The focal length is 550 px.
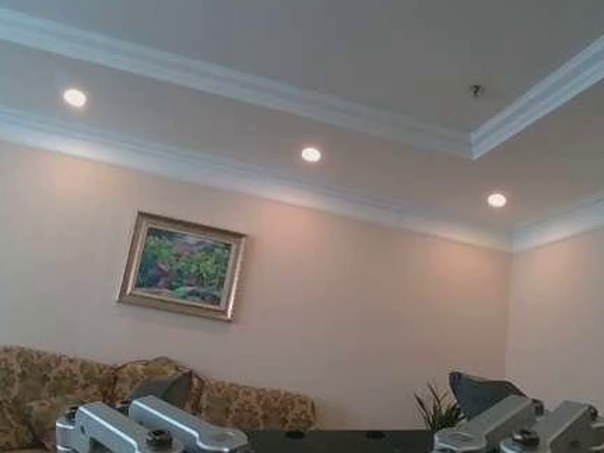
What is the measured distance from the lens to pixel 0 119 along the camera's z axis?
361.0 centimetres

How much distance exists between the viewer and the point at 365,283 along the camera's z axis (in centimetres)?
400.9

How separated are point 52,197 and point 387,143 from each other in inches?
86.85

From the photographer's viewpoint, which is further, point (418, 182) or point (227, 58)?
point (418, 182)

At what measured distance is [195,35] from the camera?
108.08 inches

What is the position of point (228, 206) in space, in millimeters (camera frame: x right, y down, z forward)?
(-521, -141, 3899)

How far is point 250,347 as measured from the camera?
3680mm

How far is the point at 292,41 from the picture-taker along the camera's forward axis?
267.9cm

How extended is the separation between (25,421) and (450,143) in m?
2.83

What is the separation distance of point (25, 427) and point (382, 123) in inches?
99.98

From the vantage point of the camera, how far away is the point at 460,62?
104.19 inches

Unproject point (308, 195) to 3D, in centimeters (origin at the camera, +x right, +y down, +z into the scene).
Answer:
(4.7, -22.8, 405.0)

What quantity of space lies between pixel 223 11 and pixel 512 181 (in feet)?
6.95

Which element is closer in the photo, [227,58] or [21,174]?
[227,58]

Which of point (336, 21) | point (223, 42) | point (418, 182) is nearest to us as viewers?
point (336, 21)

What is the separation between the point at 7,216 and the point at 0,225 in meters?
0.08

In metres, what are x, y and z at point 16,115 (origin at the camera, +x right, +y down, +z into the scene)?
(-1.890, -0.735, 3.611)

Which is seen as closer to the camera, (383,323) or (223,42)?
(223,42)

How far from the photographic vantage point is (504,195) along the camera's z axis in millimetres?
3786

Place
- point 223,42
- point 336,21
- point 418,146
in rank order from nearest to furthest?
point 336,21 < point 223,42 < point 418,146

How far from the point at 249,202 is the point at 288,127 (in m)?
0.82

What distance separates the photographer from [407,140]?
3.24 meters

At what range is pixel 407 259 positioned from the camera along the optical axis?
4145 mm
